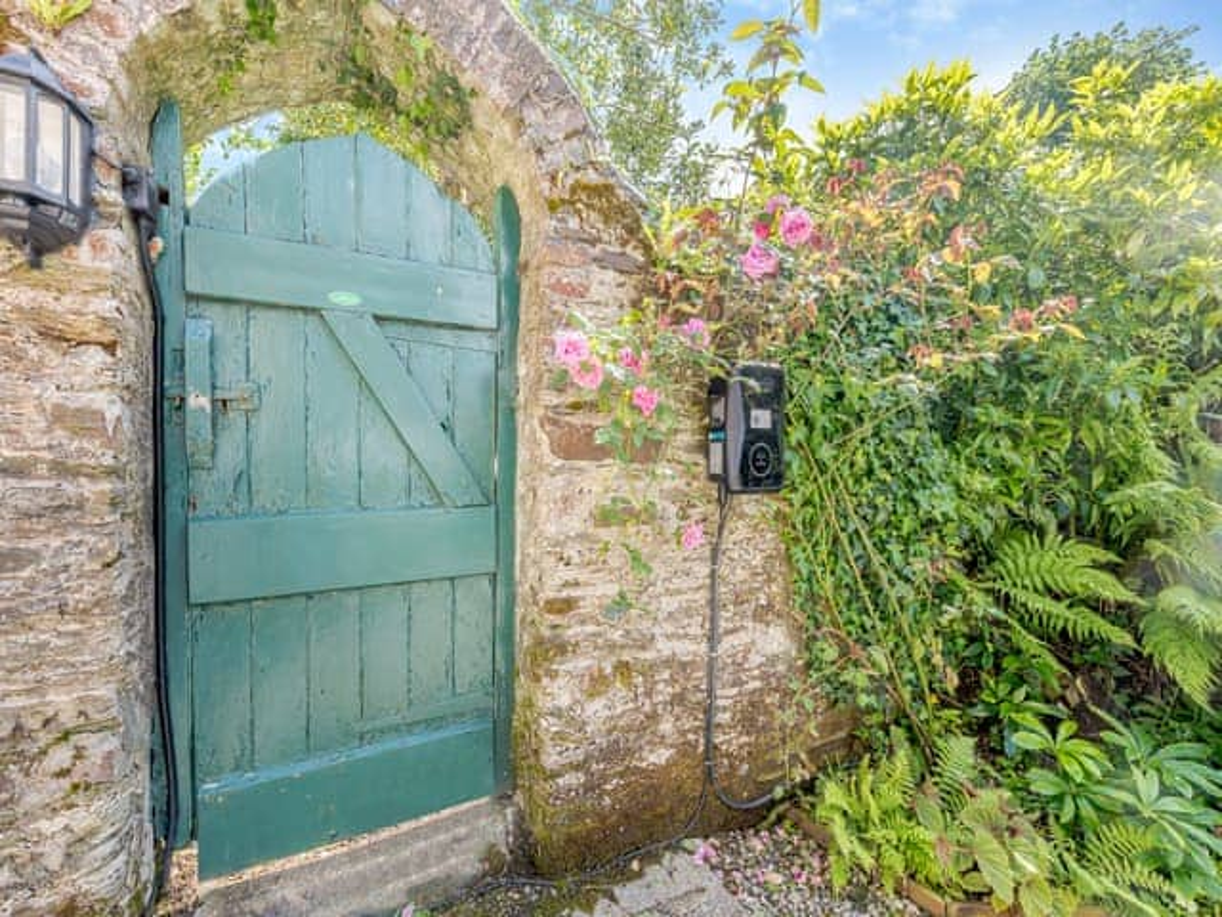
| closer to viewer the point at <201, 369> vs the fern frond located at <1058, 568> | The point at <201, 369>. |
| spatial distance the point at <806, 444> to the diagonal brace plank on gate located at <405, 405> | 3.7 ft. |
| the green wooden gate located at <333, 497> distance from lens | 5.2 ft. |
